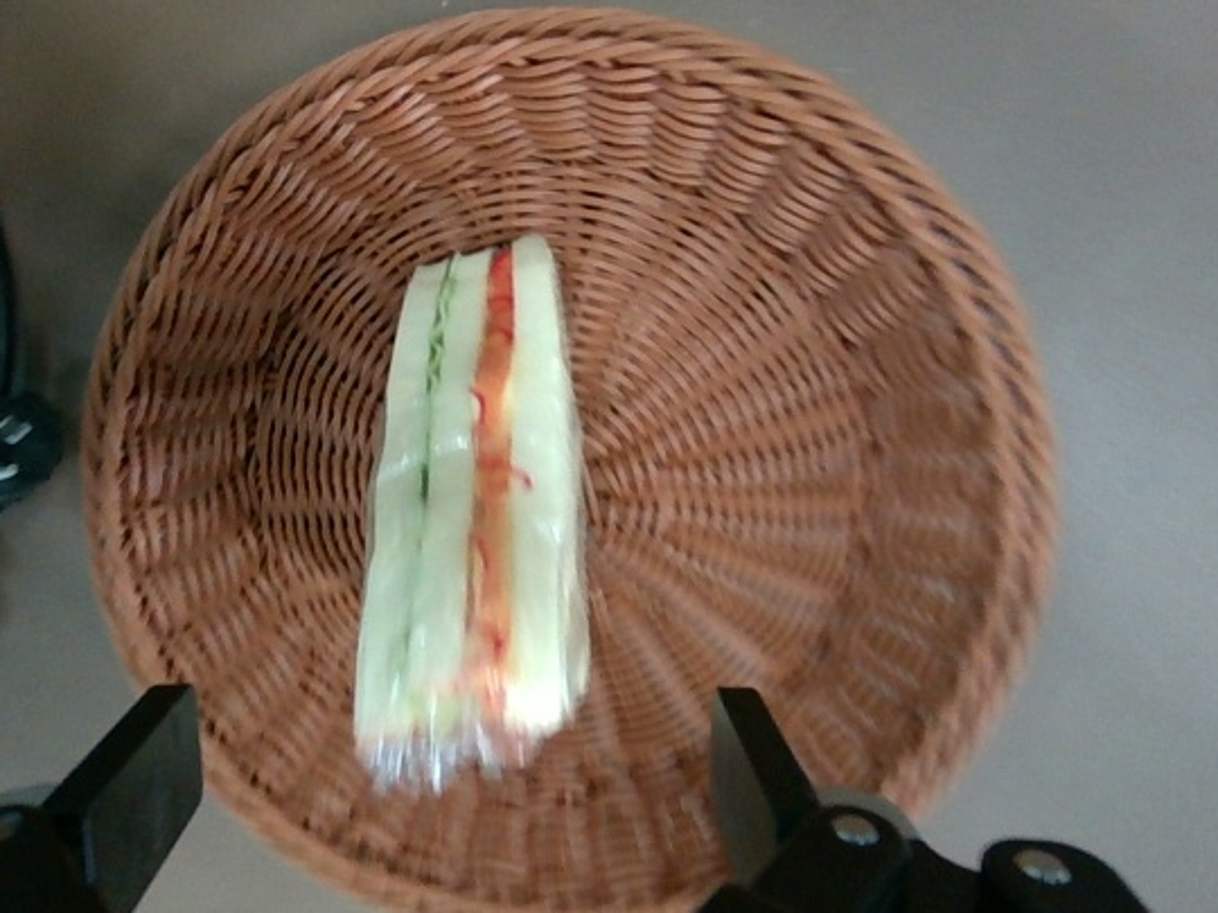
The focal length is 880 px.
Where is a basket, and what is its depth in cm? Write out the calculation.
Location: (770, 431)
Edge pixels: (138, 680), (993, 252)
Apparent span = √((993 − 138)² + (680 − 252)²) = 956 px
Real span ≈ 29.4 cm
Depth = focal length × real span ÷ apparent span = 880 × 29.4 ÷ 956 = 27.1 cm
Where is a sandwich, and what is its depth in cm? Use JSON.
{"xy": [477, 521], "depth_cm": 21.7}
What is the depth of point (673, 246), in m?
0.293
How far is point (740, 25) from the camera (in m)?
0.287
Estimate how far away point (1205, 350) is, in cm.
28.8
